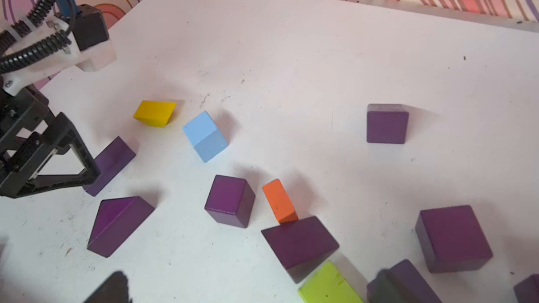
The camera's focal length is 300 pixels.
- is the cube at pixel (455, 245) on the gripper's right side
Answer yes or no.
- yes
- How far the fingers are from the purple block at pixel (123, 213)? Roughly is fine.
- 21 centimetres
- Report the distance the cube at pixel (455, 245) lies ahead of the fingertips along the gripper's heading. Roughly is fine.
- 7 centimetres
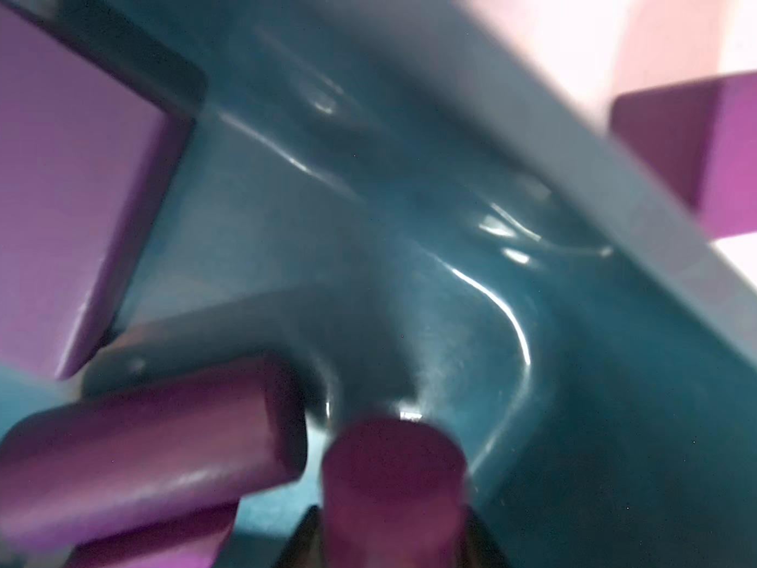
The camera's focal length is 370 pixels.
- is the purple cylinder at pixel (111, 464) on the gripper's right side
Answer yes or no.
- no
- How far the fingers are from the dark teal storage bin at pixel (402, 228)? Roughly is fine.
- 7 centimetres
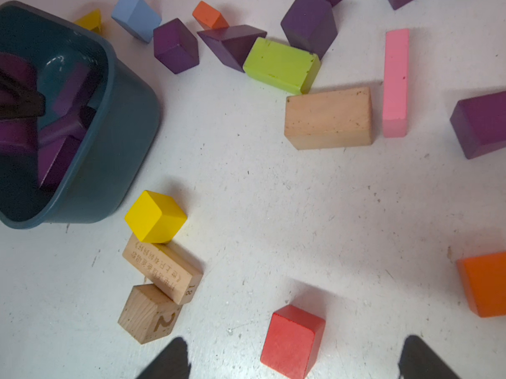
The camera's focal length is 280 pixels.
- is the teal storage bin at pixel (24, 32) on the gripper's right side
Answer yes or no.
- no
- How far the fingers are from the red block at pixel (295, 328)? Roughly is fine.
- 9 centimetres
